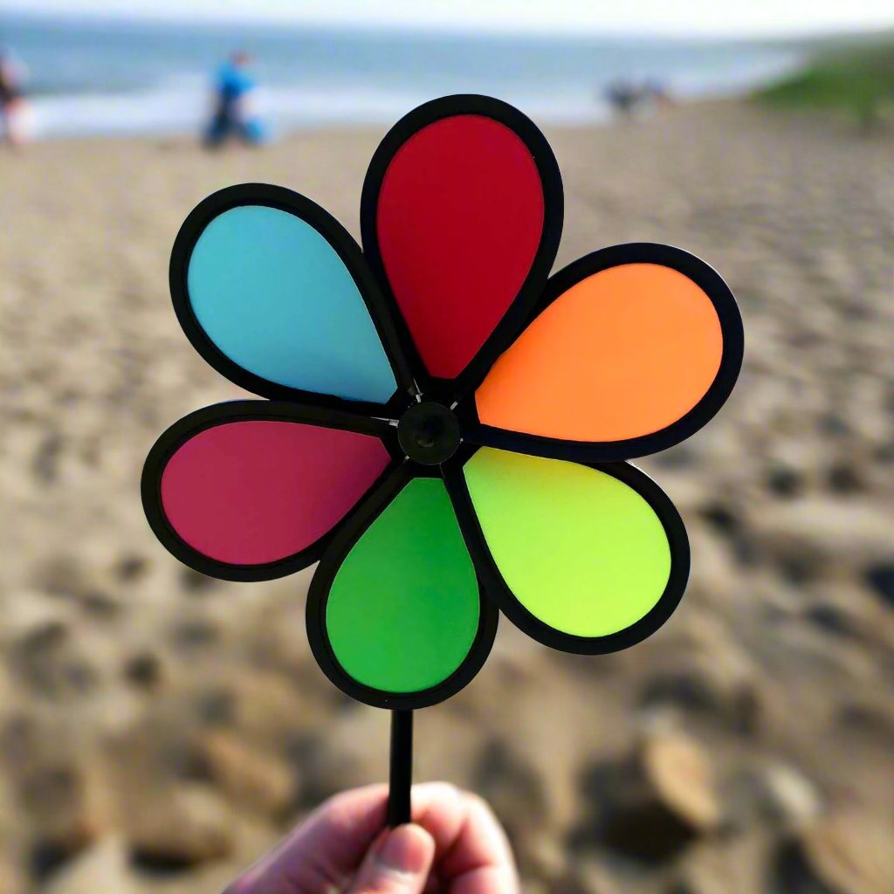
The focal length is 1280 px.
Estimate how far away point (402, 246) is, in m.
0.425
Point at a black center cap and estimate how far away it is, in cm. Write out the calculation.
Position in the image: (429, 433)
Endpoints: (410, 407), (447, 458)
Span in the image = sqrt((447 - 410)^2 + (458 - 407)^2) = 63 px
Actual span: about 2.1 cm
Distance from the camera = focal length * actual span / span in the image = 1280 * 2.1 / 63 = 42.7 cm
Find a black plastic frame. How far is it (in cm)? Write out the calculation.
Position in the image: (445, 395)
Endpoints: (173, 283), (682, 524)
Span in the image = sqrt((682 - 173)^2 + (524 - 283)^2) = 563 px
Actual span: about 18.8 cm
Distance from the camera = focal length * actual span / span in the image = 1280 * 18.8 / 563 = 42.7 cm
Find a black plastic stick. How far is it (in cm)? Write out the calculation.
Position in the image: (401, 768)
Endpoints: (398, 825), (403, 711)
Span in the image = sqrt((403 - 398)^2 + (825 - 711)^2) = 114 px
Actual span: about 4.2 cm
Distance from the camera = focal length * actual span / span in the image = 1280 * 4.2 / 114 = 47.2 cm
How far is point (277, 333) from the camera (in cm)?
43.1
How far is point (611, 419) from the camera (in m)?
0.426
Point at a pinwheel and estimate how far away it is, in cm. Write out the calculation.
Position in the image: (437, 412)
Endpoints: (395, 127), (405, 814)
Span in the image = sqrt((405 - 395)^2 + (814 - 127)^2) = 687 px
Actual span: about 23.1 cm
Distance from the camera = focal length * actual span / span in the image = 1280 * 23.1 / 687 = 43.0 cm
